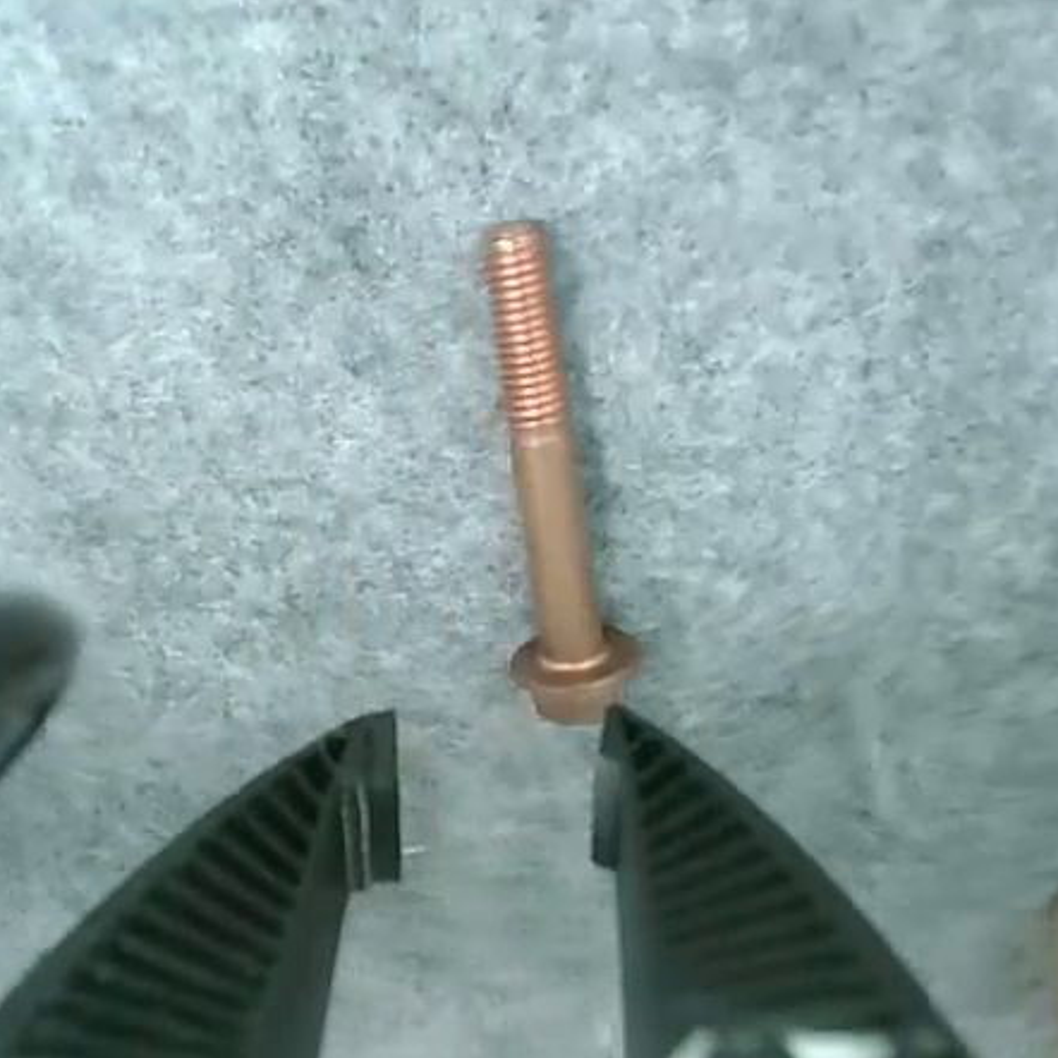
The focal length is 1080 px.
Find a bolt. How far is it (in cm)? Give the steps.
Location: (544, 470)
Edges: (541, 226), (579, 722)
Span in the image = √((579 − 541)² + (722 − 226)²) = 497 px
Actual span ≈ 7.7 cm
Depth = focal length × actual span / span in the image = 1080 × 7.7 / 497 = 16.7 cm
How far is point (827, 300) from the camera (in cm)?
15.1
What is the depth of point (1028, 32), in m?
0.134
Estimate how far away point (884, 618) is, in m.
0.172
